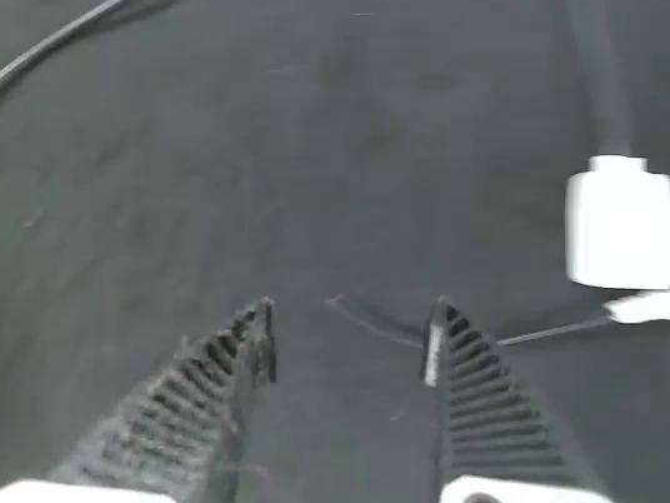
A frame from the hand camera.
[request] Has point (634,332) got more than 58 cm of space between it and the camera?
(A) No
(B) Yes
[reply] (A) No
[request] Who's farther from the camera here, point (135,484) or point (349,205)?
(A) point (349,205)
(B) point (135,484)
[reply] (A) point (349,205)
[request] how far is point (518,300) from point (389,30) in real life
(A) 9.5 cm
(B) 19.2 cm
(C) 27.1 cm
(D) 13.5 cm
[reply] (D) 13.5 cm
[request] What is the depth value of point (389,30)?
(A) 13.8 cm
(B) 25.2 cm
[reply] (B) 25.2 cm
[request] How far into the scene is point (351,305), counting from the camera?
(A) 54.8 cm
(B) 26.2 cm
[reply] (B) 26.2 cm
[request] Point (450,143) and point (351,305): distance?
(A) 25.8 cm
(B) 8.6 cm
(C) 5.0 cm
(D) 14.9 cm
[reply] (B) 8.6 cm
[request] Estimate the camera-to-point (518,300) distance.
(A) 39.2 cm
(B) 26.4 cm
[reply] (B) 26.4 cm
